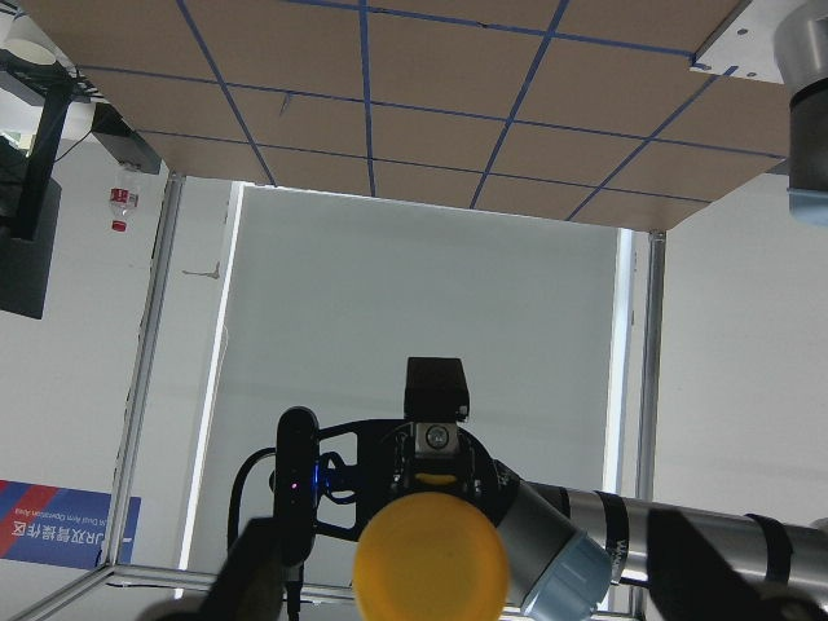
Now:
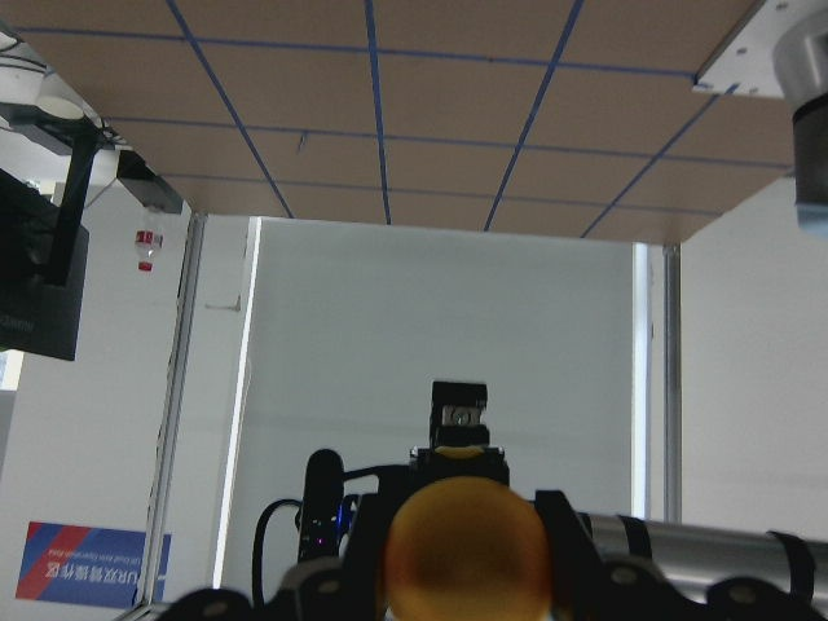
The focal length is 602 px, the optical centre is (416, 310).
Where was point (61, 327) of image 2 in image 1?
[29, 284]
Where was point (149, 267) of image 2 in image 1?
[123, 226]
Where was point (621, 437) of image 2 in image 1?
[595, 422]
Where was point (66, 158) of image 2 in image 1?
[38, 108]
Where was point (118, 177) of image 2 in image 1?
[92, 132]
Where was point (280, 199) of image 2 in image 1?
[261, 164]
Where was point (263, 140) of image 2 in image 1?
[245, 99]
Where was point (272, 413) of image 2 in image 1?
[247, 382]
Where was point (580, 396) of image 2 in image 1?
[557, 379]
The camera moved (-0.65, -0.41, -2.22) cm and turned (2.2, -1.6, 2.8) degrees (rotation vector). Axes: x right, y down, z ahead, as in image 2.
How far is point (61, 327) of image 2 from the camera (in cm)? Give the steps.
Same point in image 1: (29, 284)
Lens distortion: small
Without the rotation = (29, 284) rotated by (-2.2, 1.6, -2.8) degrees = (52, 326)
Disparity in x = 52 - 61 = -9 px, too small to triangulate
Depth ≈ 133.5 cm
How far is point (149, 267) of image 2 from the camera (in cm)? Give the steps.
Same point in image 1: (123, 226)
Lens distortion: small
Without the rotation = (123, 226) rotated by (-2.2, 1.6, -2.8) degrees = (142, 264)
Disparity in x = 142 - 149 = -7 px, too small to triangulate
Depth ≈ 154.8 cm
